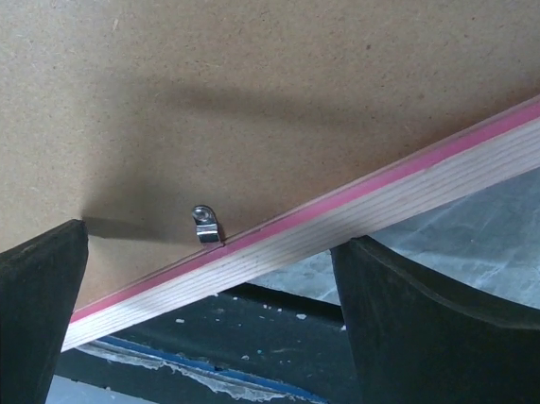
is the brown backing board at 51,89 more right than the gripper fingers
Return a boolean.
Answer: false
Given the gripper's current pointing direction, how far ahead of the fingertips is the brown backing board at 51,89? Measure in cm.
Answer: about 1.8 cm
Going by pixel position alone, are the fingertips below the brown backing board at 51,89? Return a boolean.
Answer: true
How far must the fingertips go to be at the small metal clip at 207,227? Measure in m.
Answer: about 0.005 m
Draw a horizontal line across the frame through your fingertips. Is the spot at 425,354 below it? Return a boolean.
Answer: true
